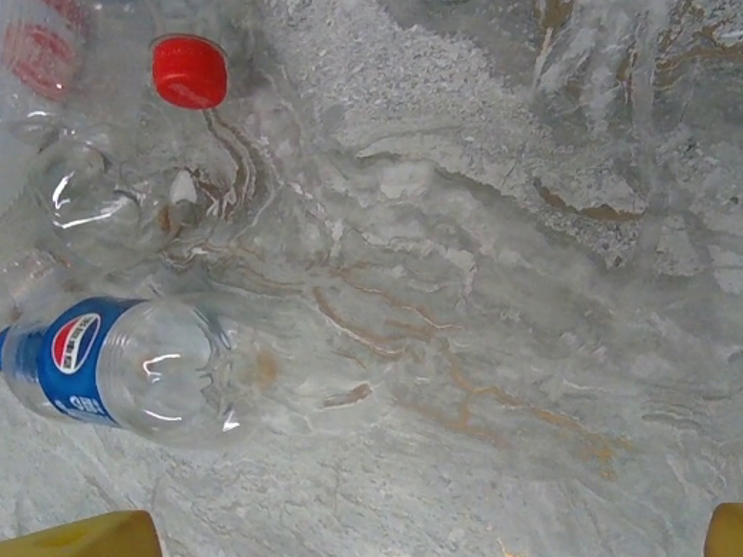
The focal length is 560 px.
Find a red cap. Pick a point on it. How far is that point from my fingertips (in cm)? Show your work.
Where the fingertips would meet: pixel (434, 536), depth ≈ 9.3 cm
Red cap: pixel (190, 64), depth ≈ 23.2 cm
Forward = object depth − fingertip depth = 23.2 − 9.3 = 13.9 cm
Right of the fingertips ≈ -10.1 cm
Down from the fingertips ≈ -14.5 cm
Distance = √(forward² + right² + down²) = √(13.9² + (-10.1)² + (-14.5)²) = 22.5 cm
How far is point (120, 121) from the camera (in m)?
0.316
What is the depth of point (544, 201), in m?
0.199
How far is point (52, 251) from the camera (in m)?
0.279
